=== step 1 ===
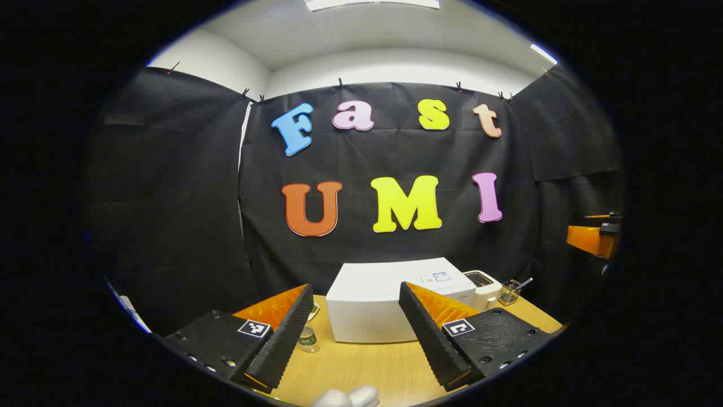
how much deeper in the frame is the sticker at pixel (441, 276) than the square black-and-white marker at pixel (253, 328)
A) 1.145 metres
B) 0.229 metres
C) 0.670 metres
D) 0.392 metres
D
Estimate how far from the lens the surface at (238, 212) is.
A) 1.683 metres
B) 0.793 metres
B
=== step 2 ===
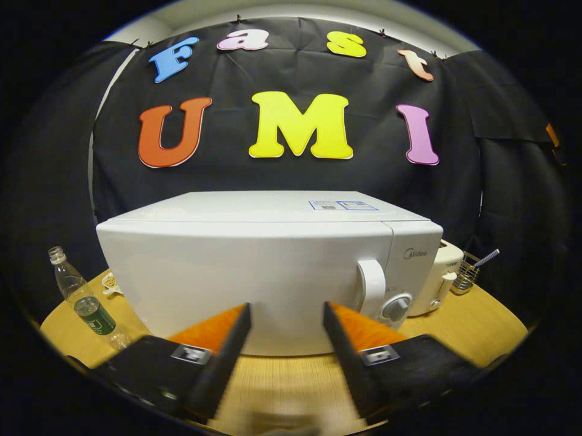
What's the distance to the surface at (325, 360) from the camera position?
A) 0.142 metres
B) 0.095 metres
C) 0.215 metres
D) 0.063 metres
C
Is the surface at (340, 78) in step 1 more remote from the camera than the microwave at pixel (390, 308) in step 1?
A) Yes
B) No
A
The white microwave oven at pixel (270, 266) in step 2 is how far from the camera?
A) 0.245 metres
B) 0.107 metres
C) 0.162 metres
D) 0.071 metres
C
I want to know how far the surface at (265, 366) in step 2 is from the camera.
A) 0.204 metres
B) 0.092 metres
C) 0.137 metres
A
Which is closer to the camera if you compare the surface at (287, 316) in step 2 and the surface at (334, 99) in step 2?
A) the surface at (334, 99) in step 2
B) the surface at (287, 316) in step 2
B
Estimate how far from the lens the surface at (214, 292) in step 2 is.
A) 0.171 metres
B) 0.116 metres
A
